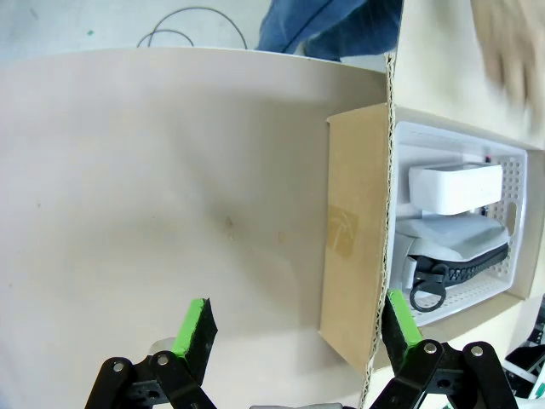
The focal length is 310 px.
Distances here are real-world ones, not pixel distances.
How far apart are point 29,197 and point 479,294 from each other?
0.587 meters

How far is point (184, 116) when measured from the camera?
10.71 inches

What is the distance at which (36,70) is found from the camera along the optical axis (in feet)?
0.704

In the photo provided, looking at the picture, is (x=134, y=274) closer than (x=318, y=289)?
Yes

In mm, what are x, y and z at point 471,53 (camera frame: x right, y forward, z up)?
(198, 236, 155)

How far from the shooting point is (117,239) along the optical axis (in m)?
0.266

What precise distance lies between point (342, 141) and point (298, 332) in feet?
0.725

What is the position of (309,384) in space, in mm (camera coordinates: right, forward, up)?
(49, 364, -233)

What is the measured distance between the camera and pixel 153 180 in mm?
271

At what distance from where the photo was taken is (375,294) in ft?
0.810

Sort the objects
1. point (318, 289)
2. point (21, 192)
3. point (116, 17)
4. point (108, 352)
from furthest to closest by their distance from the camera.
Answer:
1. point (116, 17)
2. point (318, 289)
3. point (108, 352)
4. point (21, 192)

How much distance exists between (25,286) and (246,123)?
28.5 centimetres

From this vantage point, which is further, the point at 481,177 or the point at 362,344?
the point at 481,177

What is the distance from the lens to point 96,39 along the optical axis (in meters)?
0.942

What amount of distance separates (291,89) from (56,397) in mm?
450

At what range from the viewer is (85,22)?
2.969 ft

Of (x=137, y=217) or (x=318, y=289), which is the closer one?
(x=137, y=217)

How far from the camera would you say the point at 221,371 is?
0.320 m

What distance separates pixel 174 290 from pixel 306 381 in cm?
21.3

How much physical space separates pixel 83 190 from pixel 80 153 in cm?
3.4

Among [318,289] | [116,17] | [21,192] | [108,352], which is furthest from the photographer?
[116,17]

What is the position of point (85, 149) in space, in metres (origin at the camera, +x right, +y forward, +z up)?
(-0.172, 0.246, 0.055)

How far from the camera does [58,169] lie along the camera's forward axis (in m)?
0.239
